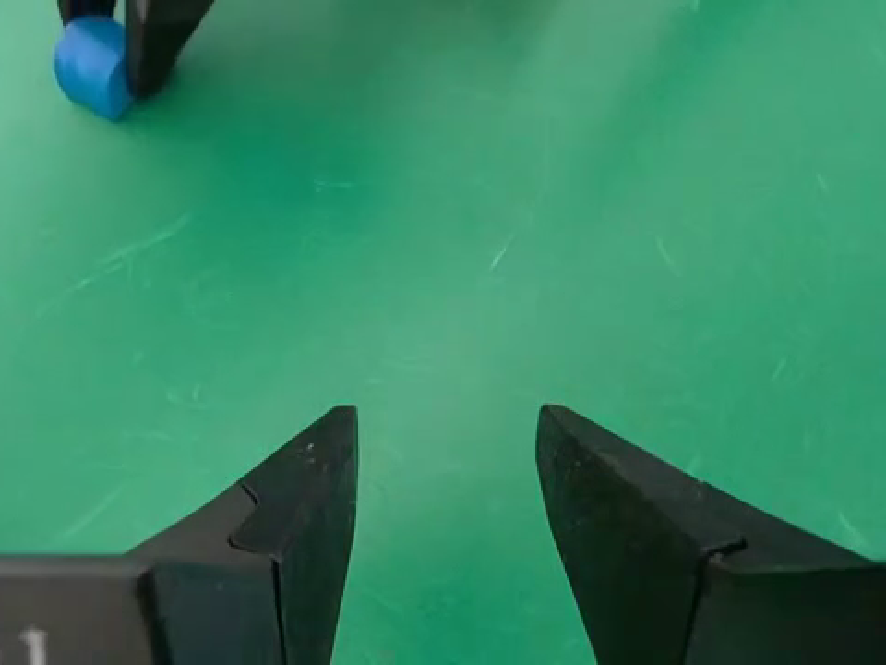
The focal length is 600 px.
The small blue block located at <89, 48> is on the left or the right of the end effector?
Left.
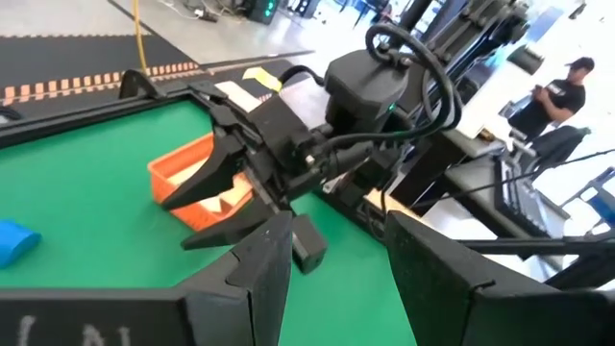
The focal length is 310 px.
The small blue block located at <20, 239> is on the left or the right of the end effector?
Left.
